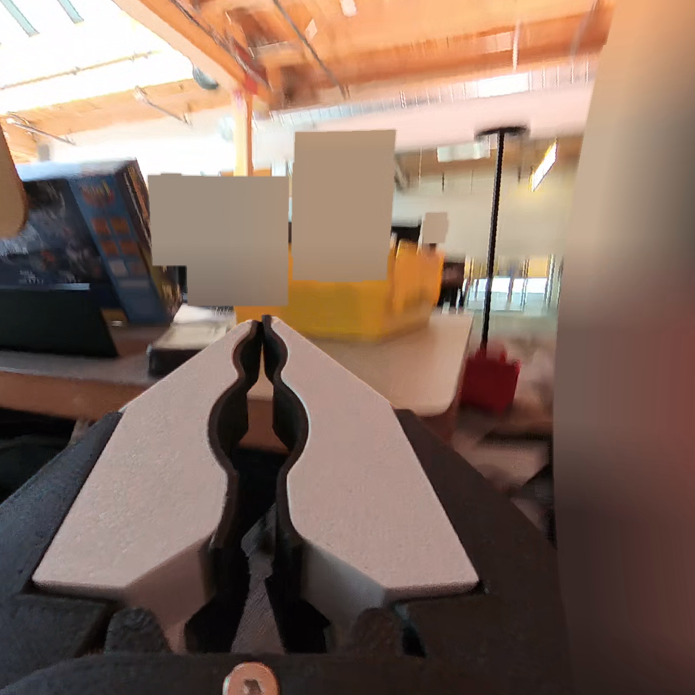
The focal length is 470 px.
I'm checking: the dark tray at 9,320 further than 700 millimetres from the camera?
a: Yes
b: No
b: No
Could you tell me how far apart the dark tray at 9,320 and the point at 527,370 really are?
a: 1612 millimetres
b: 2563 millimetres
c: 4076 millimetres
c: 4076 millimetres
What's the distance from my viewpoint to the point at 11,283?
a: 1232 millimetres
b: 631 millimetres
b: 631 millimetres
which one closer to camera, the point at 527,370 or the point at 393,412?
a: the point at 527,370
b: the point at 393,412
b: the point at 393,412
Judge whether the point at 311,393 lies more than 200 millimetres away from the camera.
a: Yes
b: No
b: No
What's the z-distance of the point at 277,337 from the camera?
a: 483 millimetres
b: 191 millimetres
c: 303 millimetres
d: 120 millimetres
d: 120 millimetres
